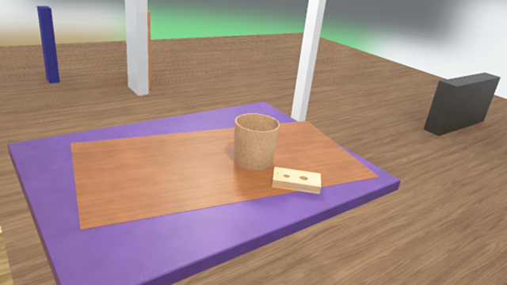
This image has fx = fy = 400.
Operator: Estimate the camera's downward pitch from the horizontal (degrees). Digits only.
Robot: 26
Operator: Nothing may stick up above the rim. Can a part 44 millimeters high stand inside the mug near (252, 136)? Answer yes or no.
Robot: Yes
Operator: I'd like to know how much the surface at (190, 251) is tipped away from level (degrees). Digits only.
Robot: 0
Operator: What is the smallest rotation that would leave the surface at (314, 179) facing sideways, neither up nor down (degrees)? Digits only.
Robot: 90
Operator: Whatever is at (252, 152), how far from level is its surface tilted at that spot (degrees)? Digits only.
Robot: 87
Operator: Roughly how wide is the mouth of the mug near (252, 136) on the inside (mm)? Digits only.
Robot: 93
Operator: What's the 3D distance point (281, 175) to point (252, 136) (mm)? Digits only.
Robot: 101
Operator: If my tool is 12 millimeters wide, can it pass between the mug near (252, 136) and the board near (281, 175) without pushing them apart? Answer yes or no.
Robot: Yes
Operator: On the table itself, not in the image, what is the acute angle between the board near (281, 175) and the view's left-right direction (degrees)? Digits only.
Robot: 7
